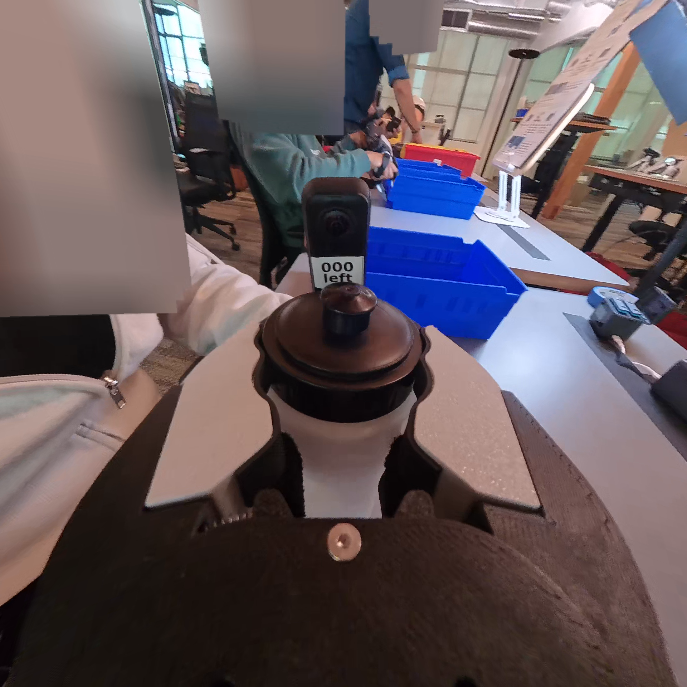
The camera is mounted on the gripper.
Operator: Give me the direct distance from the surface at (183, 467) to the surface at (425, 398). Tell me briefly.
Robot: About 2.6 inches.
Operator: What distance is the surface at (542, 181) from the camera at? Tell me briefly.
Robot: Its depth is about 145.1 inches.
Operator: Tell me how far into the scene the surface at (412, 162) sits, measured from the camera. Tell me briefly.
Robot: It's roughly 49.2 inches from the lens.
Operator: How far away does the surface at (439, 304) sit from the point where this was shot? Tell me briefly.
Robot: It's 16.9 inches away.
Operator: Looking at this photo, is the surface at (649, 414) farther from the camera than the surface at (454, 473)?
Robot: yes
Operator: How far is the surface at (425, 398) from where the picture was taken? Tell me briefly.
Robot: Somewhere near 3.4 inches.
